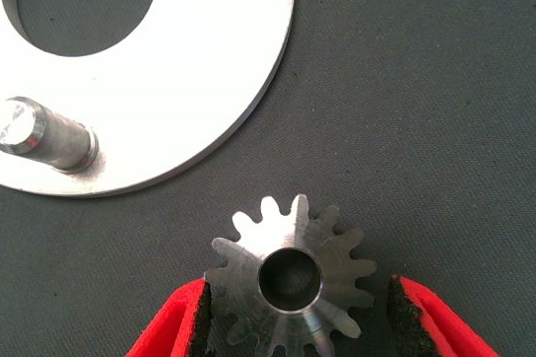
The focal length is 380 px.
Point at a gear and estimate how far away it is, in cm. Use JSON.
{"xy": [249, 287], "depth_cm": 9.1}
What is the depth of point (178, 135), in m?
0.112
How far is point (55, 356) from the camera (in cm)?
11.2
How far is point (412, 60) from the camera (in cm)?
11.9
